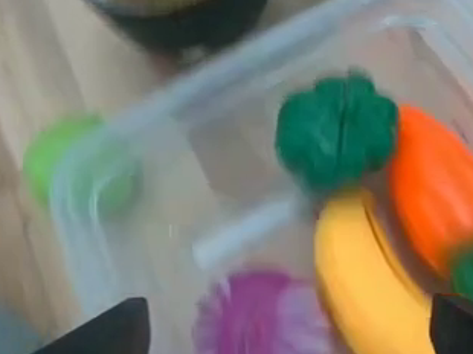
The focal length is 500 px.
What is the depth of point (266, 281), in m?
0.190
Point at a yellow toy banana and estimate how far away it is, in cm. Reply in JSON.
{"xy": [374, 310], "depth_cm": 18.2}
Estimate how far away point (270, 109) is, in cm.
25.4
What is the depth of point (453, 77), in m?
0.239
